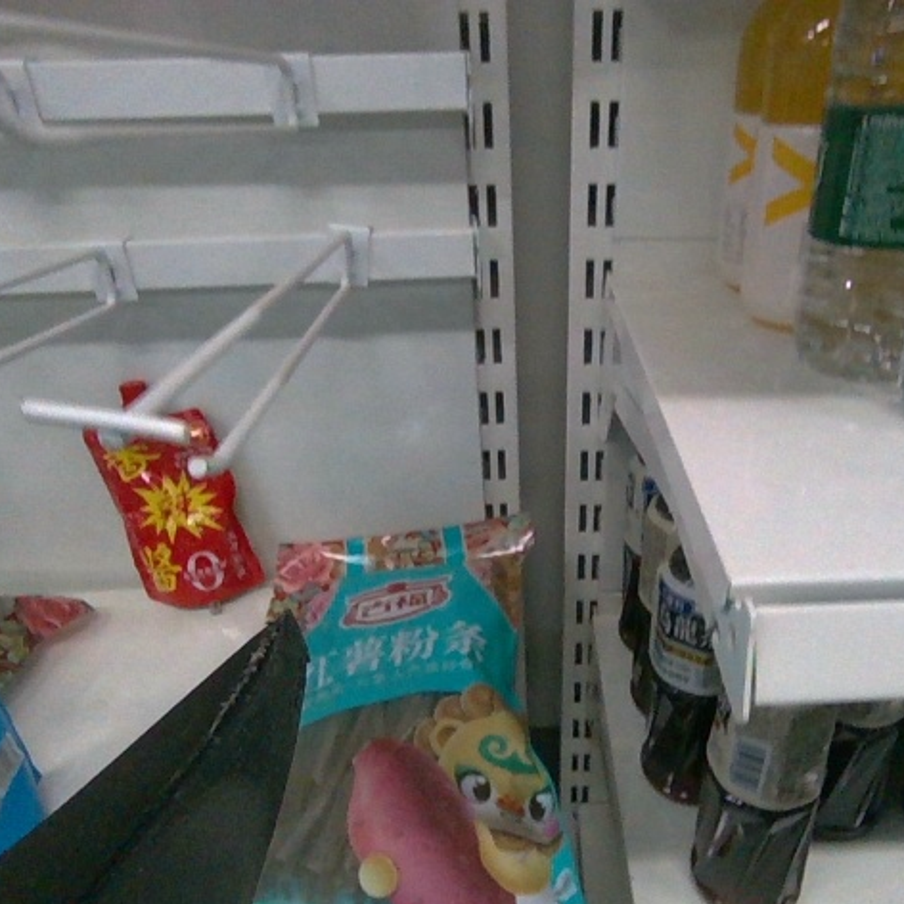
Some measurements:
Prompt: side-to-side offset of the teal snack bag located at (426, 745) from fingertips
In m, please.
Response: 0.072 m to the left

Prompt: Forward gap along the tool axis between gripper tips and the teal snack bag located at (426, 745)? In m, please.
Response: 0.215 m

